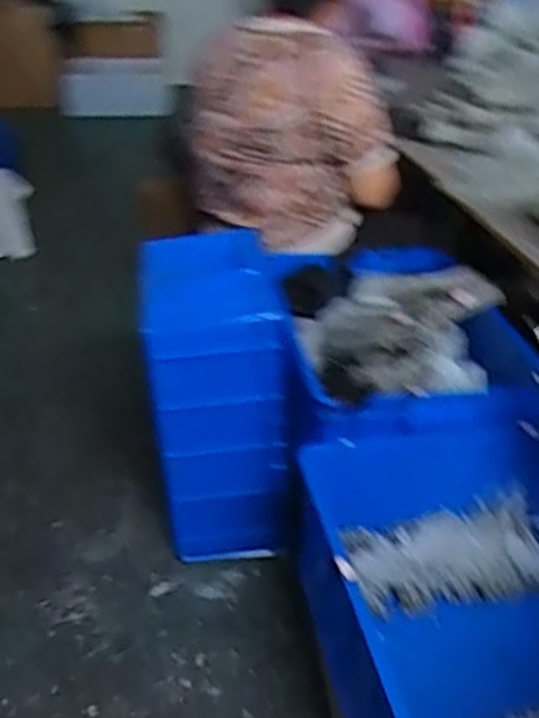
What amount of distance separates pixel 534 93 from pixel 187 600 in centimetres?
124.8

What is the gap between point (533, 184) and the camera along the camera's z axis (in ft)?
5.29

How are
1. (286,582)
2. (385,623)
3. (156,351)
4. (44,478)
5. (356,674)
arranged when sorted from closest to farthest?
(356,674)
(385,623)
(156,351)
(286,582)
(44,478)

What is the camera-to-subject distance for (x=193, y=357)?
1.42 meters

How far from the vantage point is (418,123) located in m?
1.79

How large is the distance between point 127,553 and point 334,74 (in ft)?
3.30

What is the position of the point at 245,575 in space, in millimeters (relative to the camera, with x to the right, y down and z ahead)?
(-49, 434, 1631)

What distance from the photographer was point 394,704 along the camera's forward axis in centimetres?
105.2

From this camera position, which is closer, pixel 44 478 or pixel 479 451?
pixel 479 451

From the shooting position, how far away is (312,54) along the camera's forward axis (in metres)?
1.51

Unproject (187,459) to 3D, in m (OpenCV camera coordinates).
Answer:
(-0.152, 0.187, 1.515)

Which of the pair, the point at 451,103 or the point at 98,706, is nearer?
the point at 98,706

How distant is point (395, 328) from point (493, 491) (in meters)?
0.31

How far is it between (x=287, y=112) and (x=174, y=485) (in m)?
0.73

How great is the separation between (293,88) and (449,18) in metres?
1.08

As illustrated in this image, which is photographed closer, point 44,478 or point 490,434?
point 490,434

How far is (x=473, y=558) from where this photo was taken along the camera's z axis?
128.3cm

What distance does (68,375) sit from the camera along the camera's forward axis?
189.4cm

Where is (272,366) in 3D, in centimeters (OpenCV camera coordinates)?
(0.5, 1.4, 141.6)

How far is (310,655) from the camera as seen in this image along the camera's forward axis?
144.8 cm

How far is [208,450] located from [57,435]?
1.650ft

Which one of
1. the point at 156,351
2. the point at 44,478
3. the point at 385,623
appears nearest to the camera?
the point at 385,623

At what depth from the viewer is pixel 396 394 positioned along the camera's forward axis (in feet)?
4.23
